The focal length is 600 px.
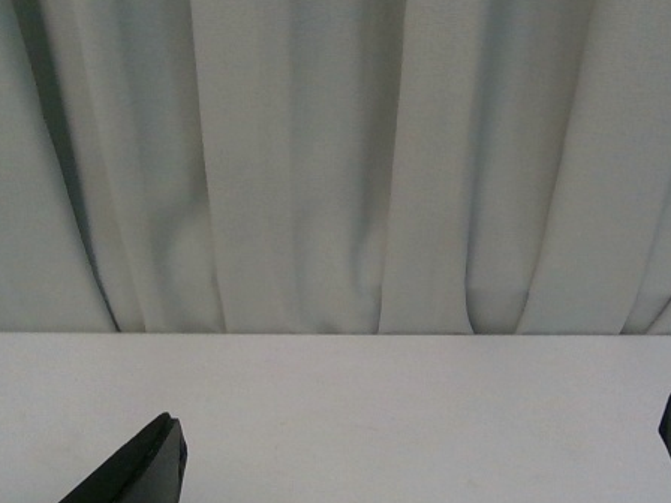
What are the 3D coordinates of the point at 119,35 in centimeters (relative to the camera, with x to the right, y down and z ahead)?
(-14.1, -14.0, 39.7)

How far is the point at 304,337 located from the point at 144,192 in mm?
195

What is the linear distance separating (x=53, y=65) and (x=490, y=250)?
365 mm

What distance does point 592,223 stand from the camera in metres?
0.459

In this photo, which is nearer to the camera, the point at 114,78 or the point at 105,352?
the point at 114,78

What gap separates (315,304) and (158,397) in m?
0.155

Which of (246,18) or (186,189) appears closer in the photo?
(246,18)

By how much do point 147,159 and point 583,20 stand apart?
0.324m

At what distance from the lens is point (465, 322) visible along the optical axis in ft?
1.772

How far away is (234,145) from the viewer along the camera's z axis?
0.433 m

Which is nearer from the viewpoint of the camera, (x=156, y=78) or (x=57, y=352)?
(x=156, y=78)

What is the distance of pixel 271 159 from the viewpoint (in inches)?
17.19

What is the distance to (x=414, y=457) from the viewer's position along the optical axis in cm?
42.6

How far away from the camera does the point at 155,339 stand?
1.833 ft

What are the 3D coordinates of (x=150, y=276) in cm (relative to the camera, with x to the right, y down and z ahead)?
(-15.9, 2.2, 51.6)

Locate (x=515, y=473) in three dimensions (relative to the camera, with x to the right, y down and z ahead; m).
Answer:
(0.128, 0.158, 0.411)

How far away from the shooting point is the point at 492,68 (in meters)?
0.404

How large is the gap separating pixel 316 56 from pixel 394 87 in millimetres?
61

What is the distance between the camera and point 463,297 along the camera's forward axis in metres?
0.514

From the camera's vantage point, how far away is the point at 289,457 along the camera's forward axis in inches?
16.88

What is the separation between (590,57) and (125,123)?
1.053 feet
